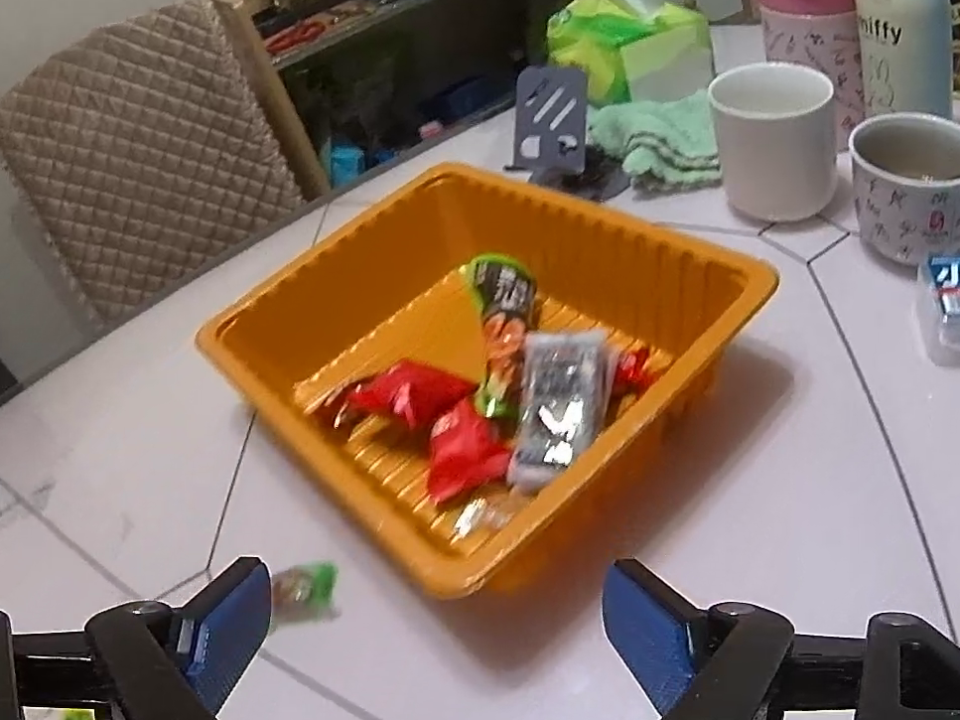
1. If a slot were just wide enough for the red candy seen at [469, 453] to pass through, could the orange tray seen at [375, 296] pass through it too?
No.
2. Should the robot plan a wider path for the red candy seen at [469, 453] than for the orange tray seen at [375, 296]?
No.
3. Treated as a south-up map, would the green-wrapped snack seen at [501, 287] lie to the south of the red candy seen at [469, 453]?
Yes.
